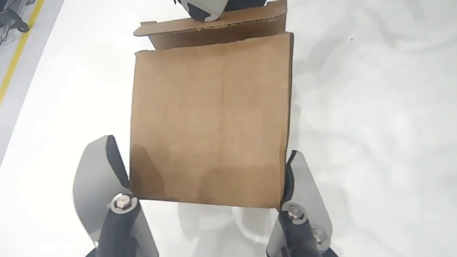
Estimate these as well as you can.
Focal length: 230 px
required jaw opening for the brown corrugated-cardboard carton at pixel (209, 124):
82 millimetres
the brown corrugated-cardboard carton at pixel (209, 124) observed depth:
113 millimetres
